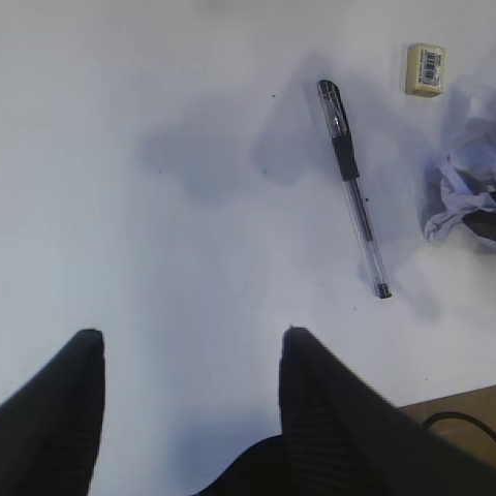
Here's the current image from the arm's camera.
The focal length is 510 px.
<question>Teleop here, how wide is the eraser so I can set the jaws? Reply in plain English.</question>
<answer>The estimated width of the eraser is 2.5 centimetres.</answer>
<question>Tell me the actual length of the eraser. Reply in plain English.</question>
<answer>The real-world length of the eraser comes to approximately 3.5 centimetres.</answer>
